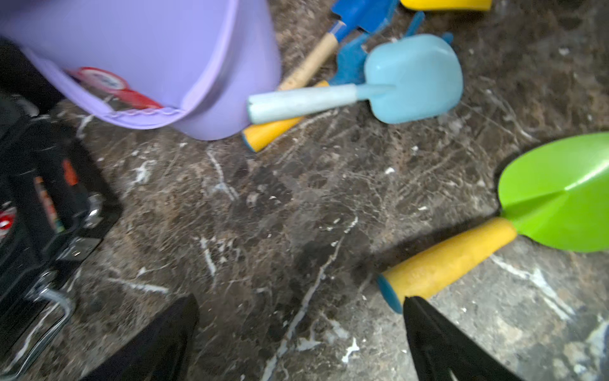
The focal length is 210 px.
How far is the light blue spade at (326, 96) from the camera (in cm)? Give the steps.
Physical size ≈ 20.0 cm
Endpoints: (249, 114), (460, 67)
Apparent size = √((460 - 249)² + (114 - 67)²) = 216 px
Depth = focal length × physical size / apparent size = 210 × 20.0 / 216 = 19.4 cm
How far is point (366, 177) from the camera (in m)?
0.201
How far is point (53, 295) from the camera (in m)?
0.222
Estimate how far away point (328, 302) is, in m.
0.180
